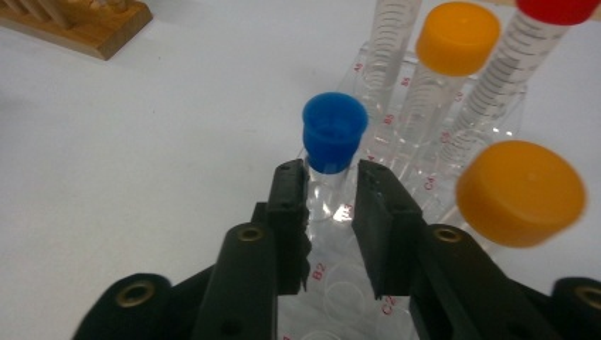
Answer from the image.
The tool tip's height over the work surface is 3in.
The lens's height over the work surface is 7in.
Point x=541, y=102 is 0in above the work surface.
